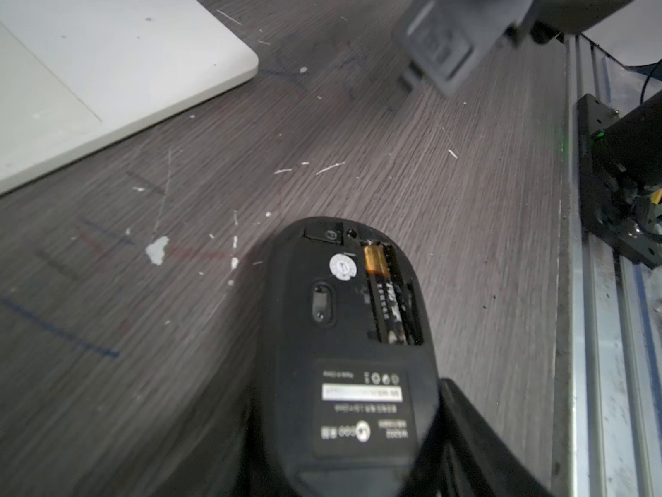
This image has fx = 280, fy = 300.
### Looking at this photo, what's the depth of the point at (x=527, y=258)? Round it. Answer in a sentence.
By my estimate, the point at (x=527, y=258) is 17 centimetres from the camera.

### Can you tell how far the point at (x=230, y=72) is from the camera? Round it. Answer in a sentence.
The distance between the camera and the point at (x=230, y=72) comes out to 14 centimetres.

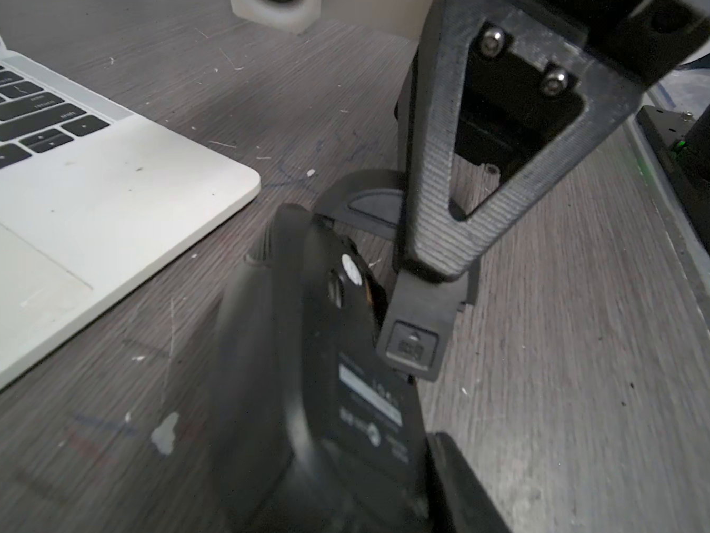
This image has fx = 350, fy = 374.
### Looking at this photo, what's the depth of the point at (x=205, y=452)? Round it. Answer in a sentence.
By my estimate, the point at (x=205, y=452) is 10 centimetres from the camera.

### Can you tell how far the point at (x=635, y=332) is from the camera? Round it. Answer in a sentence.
The distance between the camera and the point at (x=635, y=332) comes out to 14 centimetres.

